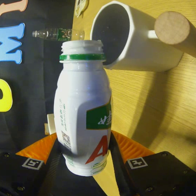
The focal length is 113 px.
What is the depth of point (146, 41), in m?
0.07
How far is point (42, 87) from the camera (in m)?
0.76
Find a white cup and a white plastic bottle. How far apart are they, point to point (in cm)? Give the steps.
White cup: at (131, 42), depth: about 7.1 cm
White plastic bottle: at (83, 111), depth: about 8.3 cm
Gap in the image plane: about 6.7 cm
Depth gap = 8.3 - 7.1 = 1.2 cm
Total distance = sqrt(gap in the image plane^2 + depth gap^2) = sqrt(6.7^2 + 1.2^2) = 6.8 cm
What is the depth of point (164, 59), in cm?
9.7
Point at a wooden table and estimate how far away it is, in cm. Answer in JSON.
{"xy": [175, 108], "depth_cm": 11.5}
